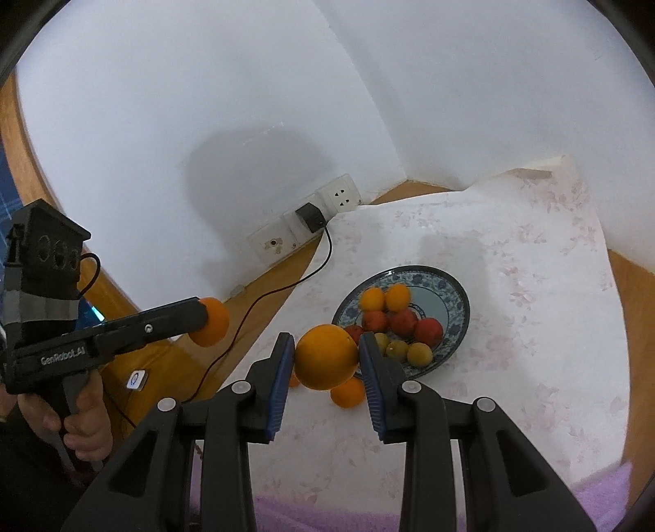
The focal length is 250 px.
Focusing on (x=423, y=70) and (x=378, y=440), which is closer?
(x=378, y=440)

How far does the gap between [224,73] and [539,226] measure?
0.637 metres

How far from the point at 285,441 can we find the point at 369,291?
216 millimetres

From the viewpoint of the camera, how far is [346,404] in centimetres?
23.6

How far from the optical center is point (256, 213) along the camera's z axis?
1.706ft

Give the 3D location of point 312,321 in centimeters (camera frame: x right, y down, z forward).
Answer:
(-2.3, 7.2, 38.4)

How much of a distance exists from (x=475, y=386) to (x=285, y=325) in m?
0.300

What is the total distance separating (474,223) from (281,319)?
1.213ft

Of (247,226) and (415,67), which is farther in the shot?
(247,226)

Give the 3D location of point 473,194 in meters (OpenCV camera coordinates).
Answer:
(0.281, -0.153, 0.411)

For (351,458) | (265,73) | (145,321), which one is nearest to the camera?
(145,321)

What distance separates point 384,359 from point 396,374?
1.0cm

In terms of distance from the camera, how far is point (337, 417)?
24.6cm

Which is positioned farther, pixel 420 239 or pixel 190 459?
pixel 420 239

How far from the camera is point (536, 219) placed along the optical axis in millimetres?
291

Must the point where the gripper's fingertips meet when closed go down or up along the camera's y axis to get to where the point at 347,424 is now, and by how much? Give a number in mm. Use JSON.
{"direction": "down", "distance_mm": 123}

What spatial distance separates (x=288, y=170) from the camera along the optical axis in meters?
0.505

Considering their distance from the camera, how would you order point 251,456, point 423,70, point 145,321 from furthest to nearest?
point 423,70
point 251,456
point 145,321

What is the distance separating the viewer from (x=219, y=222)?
499 mm

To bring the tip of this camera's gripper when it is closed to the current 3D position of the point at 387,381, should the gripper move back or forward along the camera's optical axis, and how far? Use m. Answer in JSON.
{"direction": "back", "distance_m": 0.046}

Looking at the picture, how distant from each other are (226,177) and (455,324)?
1.581 ft

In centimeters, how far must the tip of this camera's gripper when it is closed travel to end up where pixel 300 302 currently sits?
30.8

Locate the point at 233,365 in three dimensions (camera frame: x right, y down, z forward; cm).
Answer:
(-15.9, 15.5, 38.9)

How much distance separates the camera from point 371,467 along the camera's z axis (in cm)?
18.7

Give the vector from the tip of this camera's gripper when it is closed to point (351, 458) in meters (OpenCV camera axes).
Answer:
(0.024, 0.147, 0.072)

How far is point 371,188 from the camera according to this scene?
59.2 cm

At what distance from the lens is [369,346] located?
107 mm
